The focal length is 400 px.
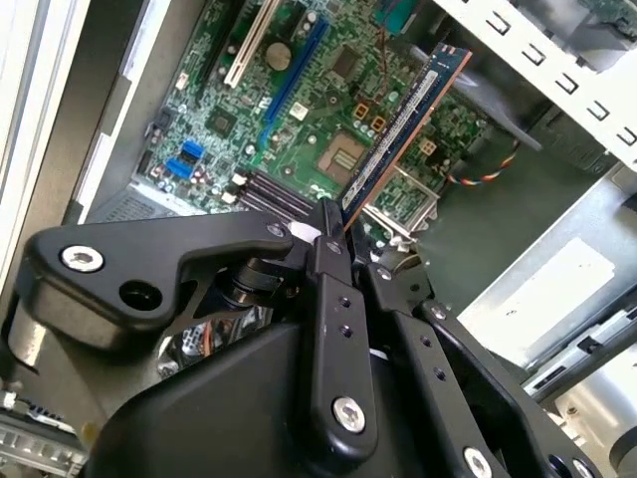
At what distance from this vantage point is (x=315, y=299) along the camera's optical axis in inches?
3.57

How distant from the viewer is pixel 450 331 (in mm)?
107

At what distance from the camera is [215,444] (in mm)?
56

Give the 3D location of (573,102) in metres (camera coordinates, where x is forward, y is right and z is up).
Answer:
(0.183, 0.120, 0.064)

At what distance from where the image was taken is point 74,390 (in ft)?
0.212

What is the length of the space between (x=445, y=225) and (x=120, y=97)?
258mm

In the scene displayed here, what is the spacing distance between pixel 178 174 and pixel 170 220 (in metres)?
0.295

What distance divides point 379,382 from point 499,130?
31.9 centimetres

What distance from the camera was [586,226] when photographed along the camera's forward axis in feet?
0.759

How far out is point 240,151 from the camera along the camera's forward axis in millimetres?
357

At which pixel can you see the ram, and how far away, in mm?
(408, 119), 132 mm

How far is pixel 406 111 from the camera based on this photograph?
13.5cm

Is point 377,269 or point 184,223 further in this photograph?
point 377,269

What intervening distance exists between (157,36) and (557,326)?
0.978ft

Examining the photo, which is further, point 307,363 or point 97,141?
point 97,141

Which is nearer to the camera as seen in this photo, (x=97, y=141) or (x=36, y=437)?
(x=97, y=141)

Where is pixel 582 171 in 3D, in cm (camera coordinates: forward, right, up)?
(23.1, 15.7, 3.9)

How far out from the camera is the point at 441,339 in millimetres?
107
